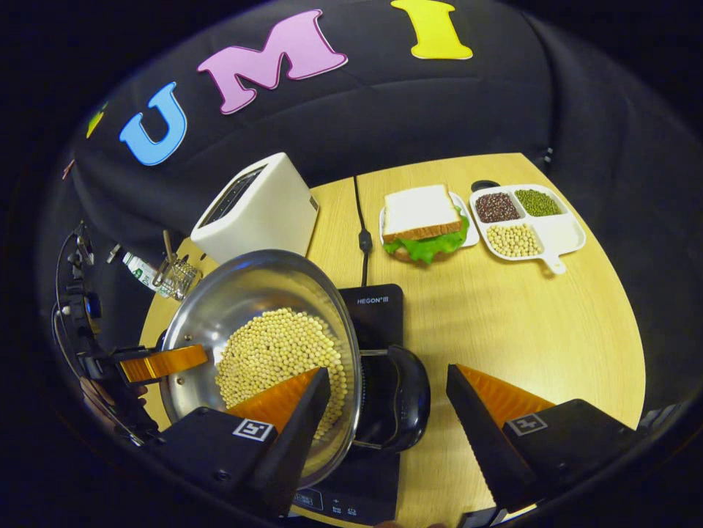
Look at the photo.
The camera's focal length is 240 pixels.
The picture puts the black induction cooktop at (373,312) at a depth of 23.5 cm.
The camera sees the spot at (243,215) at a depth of 27.8 cm.
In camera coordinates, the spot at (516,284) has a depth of 22.9 cm.
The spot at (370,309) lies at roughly 23.8 cm from the camera.
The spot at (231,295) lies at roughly 26.8 cm from the camera.
